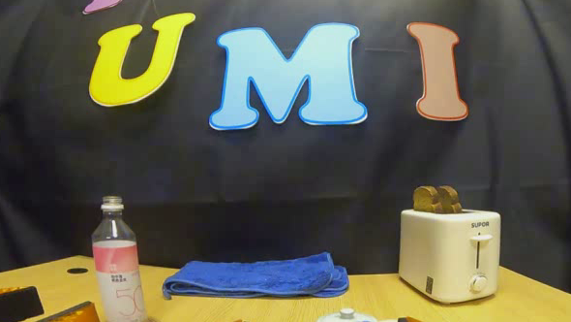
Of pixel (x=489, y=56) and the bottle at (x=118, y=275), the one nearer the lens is the bottle at (x=118, y=275).
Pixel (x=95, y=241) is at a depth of 32 cm.
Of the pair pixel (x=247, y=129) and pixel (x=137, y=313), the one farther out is pixel (x=247, y=129).
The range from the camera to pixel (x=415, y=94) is 68 cm.
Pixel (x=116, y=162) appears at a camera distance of 71 cm.
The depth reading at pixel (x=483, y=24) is 70 cm.
